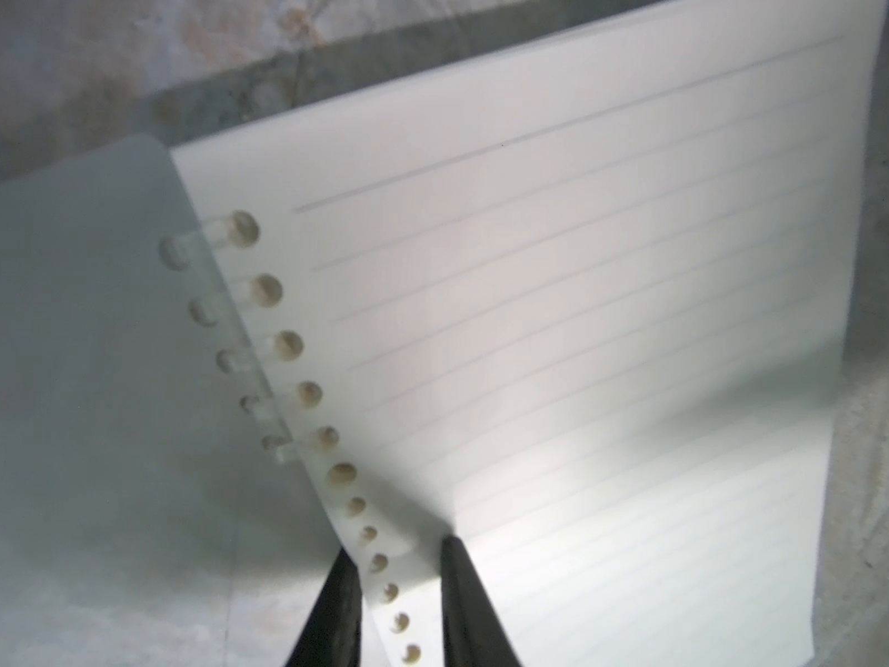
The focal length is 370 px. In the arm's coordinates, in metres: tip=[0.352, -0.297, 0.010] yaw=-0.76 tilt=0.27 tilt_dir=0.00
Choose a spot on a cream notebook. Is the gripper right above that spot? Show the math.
Cream notebook: at (508, 269)
Spot straight below the gripper: (398, 538)
Offset right in the picture ≈ 0.023 m
Offset up in the picture ≈ 0.066 m
Picture right, in the arm's axes = (cos(yaw), sin(yaw)) = (cos(-0.76), sin(-0.76)) = (0.725, -0.689)
Picture up, in the arm's axes = (-sin(yaw), cos(yaw)) = (0.689, 0.725)
Move = offset right × picture right + offset up × picture up = 0.023 × (0.725, -0.689) + 0.066 × (0.689, 0.725) = (0.062, 0.032) m
Target = tip + move = (0.352, -0.297) + (0.062, 0.032) = (0.414, -0.265) m
Distance to move = √(0.062² + 0.032²) = 0.070 m
Lined up (within 0.02 m)? 0.070 ≥ 0.02, so no
